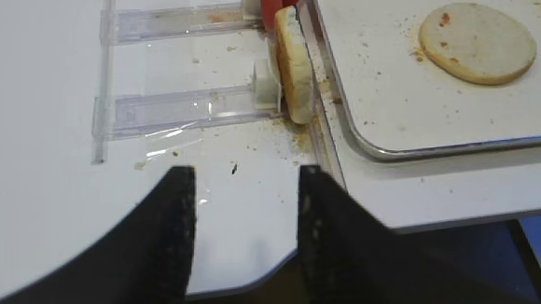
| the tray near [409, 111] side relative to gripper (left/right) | right |
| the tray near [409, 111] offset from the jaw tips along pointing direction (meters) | 0.237 |
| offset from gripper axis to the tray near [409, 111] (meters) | right: 0.136, then down: 0.080 |
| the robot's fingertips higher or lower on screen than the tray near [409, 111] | lower |
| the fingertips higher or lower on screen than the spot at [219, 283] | higher |
